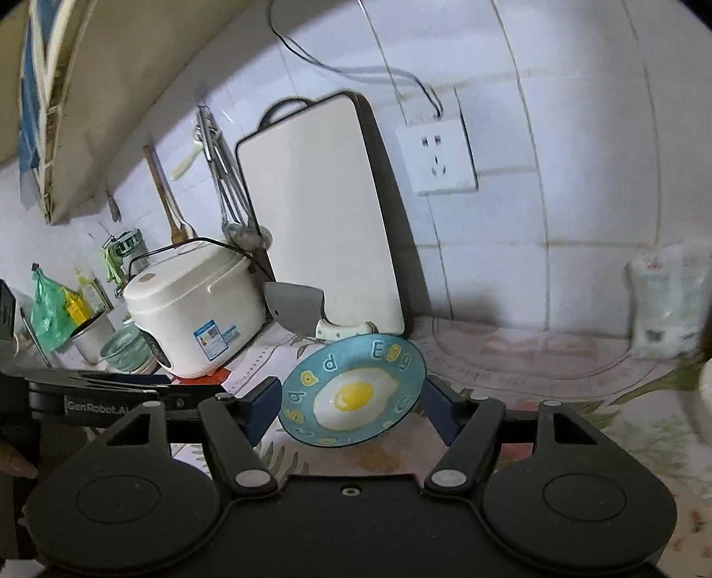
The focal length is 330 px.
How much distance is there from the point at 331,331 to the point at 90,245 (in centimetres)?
152.2

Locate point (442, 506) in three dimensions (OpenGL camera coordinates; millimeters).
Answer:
(16, -35, -50)

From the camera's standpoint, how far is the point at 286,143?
45.2 centimetres

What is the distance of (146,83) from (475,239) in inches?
27.14

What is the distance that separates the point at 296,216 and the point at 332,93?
20.6 centimetres

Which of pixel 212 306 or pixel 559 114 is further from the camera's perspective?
pixel 212 306

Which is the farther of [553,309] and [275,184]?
[275,184]

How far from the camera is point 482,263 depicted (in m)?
0.422

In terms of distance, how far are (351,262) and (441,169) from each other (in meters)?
0.193

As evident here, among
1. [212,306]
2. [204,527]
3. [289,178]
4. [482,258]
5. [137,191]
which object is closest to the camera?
[204,527]

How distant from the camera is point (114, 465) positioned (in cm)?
5.1

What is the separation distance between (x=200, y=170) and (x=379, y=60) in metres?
0.485

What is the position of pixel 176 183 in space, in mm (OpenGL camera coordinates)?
(-446, 321, -721)

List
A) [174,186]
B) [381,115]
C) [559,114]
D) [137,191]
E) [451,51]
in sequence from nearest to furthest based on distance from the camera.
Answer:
[559,114] < [451,51] < [381,115] < [174,186] < [137,191]

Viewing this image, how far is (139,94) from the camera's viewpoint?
492 mm

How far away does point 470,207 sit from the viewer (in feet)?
1.266

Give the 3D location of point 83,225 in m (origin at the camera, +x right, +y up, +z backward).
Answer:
(-1.353, 0.421, -1.226)

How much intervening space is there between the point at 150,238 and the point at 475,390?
1.129 metres

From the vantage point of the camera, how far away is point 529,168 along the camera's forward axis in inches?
12.30

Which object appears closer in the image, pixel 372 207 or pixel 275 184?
pixel 372 207

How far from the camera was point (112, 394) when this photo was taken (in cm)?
13.7

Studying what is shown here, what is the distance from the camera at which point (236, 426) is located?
77 millimetres

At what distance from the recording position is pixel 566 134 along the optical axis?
262 millimetres
